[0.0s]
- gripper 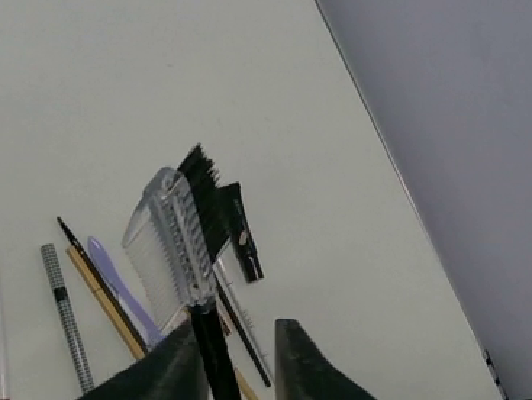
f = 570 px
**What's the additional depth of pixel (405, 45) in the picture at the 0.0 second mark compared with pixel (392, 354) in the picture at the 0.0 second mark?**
Roughly 149 mm farther from the camera.

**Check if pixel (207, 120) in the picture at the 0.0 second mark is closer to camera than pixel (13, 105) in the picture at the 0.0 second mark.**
No.

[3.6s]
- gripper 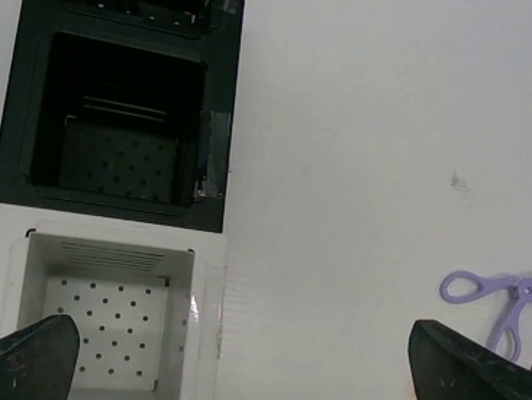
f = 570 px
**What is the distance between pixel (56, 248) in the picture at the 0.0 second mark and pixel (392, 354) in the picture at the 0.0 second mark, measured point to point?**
Looks like 375 mm.

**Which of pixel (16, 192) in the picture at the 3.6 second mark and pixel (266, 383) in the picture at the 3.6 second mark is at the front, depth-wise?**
Pixel (16, 192) in the picture at the 3.6 second mark is nearer.

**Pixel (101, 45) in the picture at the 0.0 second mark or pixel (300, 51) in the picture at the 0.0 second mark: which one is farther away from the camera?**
Pixel (300, 51) in the picture at the 0.0 second mark is the farther one.

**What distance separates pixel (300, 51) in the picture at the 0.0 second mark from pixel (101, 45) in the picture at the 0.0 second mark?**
Approximately 267 mm.

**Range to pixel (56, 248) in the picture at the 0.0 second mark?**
Roughly 437 mm from the viewpoint.

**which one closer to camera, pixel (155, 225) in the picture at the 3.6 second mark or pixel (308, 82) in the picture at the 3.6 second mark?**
Should be pixel (155, 225) in the picture at the 3.6 second mark.

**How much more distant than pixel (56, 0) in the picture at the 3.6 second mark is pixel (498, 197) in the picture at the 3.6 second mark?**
The gap is 198 mm.

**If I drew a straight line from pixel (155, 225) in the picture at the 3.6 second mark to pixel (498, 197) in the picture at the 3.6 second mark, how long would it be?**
Just about 325 mm.

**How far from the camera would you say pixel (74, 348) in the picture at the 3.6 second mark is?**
Pixel (74, 348) in the picture at the 3.6 second mark sits about 150 mm away.

